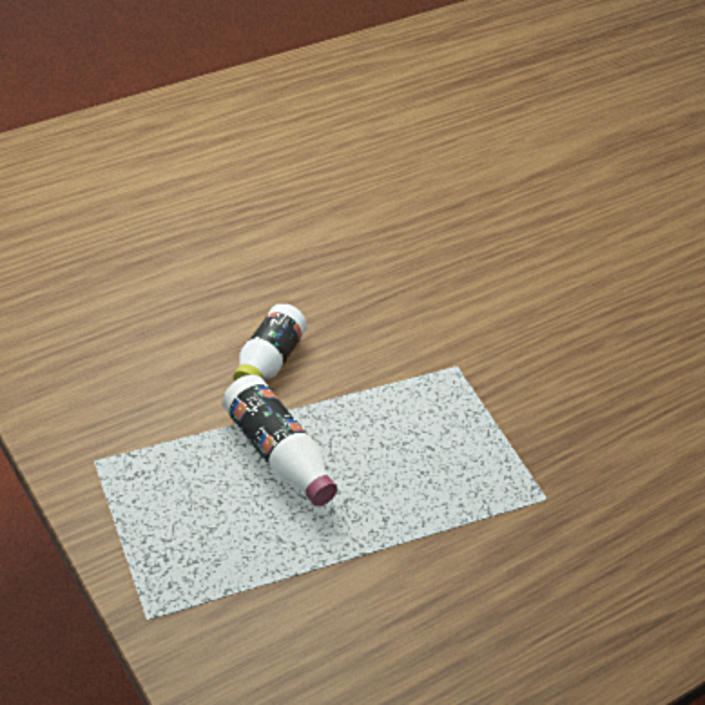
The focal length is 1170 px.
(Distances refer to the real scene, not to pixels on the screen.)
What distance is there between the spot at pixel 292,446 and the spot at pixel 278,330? about 178 millimeters
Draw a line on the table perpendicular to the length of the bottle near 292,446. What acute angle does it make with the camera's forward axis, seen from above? about 56 deg
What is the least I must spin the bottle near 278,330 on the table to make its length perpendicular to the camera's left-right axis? about 21 deg
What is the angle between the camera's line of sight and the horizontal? about 43 deg
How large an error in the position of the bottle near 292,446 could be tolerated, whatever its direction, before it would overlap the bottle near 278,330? about 7 millimeters
